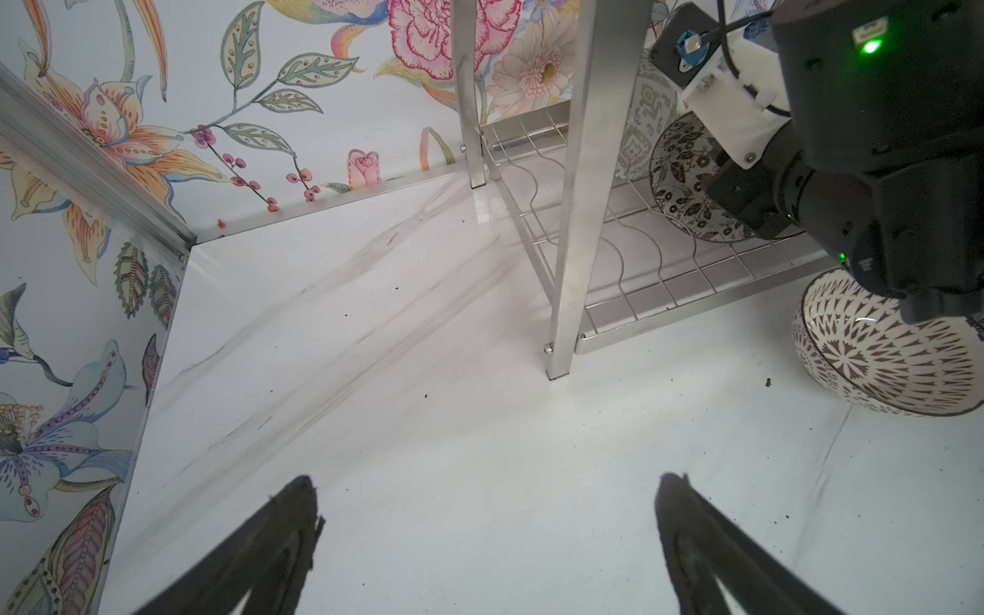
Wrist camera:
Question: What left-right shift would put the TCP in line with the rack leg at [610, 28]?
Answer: 1.5in right.

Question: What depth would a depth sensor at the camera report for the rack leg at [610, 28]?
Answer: 4.0in.

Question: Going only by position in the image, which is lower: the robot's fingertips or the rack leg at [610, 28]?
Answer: The robot's fingertips.

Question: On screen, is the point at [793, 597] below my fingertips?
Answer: Yes.

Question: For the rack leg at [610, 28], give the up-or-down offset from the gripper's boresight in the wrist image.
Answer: 4.3in up.

